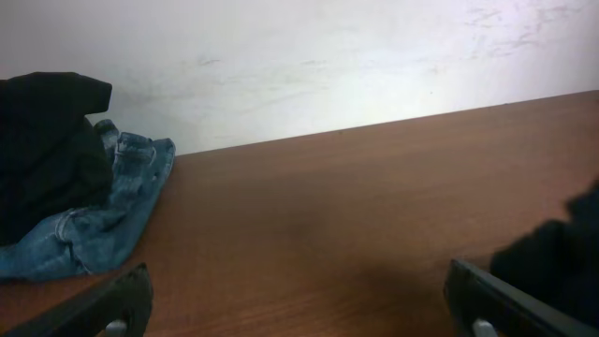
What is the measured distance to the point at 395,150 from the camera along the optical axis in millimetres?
547

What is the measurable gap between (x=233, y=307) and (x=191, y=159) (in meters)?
0.364

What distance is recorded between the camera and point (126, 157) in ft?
1.472

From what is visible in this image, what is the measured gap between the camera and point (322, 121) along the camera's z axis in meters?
0.635

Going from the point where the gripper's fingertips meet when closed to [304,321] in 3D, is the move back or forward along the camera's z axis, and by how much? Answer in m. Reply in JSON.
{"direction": "forward", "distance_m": 0.177}

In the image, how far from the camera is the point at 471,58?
0.633 metres

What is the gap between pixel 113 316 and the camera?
77 mm

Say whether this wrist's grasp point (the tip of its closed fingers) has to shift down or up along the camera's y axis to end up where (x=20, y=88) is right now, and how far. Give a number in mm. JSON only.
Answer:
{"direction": "up", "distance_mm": 127}

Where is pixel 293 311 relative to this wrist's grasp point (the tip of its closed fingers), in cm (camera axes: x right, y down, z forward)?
(-0.6, 9.8, 18.7)

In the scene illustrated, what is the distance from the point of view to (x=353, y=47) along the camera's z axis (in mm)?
577

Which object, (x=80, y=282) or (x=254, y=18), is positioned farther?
(x=254, y=18)

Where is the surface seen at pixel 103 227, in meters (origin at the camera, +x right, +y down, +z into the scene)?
(-0.228, 0.068, 0.349)

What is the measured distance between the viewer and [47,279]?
33.1 cm

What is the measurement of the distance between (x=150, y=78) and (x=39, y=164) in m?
0.261

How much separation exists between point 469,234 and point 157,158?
0.465m

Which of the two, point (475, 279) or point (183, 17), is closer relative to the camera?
point (475, 279)

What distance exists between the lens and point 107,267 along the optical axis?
1.111 ft

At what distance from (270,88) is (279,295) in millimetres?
400

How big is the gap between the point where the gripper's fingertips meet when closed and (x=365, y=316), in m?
0.210

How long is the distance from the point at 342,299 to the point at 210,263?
154 millimetres

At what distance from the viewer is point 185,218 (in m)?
0.422

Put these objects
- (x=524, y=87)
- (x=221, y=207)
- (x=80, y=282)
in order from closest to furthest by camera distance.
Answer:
1. (x=80, y=282)
2. (x=221, y=207)
3. (x=524, y=87)

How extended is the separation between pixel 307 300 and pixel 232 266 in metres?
0.096

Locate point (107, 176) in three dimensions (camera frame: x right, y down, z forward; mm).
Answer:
(-240, 9, 374)

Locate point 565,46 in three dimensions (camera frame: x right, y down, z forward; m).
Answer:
(0.583, -0.270, 0.661)

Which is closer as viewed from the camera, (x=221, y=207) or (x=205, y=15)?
(x=221, y=207)

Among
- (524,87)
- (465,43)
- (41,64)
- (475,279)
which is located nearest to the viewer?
(475,279)
